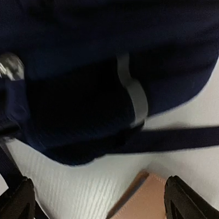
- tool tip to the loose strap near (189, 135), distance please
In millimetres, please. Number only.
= 140
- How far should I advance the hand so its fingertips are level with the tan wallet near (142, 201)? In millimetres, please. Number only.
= 41
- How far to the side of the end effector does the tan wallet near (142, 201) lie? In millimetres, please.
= right 39
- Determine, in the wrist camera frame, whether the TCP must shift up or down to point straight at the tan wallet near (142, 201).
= down
